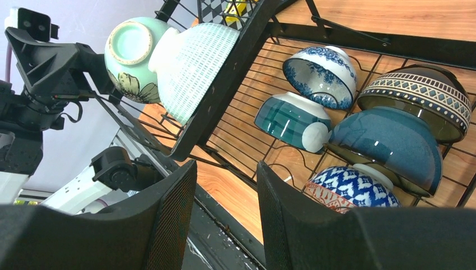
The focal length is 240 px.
TCP to the blue-and-white patterned bowl @ 346,188 along tool axis ... 4 cm
the blue-and-white patterned bowl @ 346,188 left/right of gripper ... Right
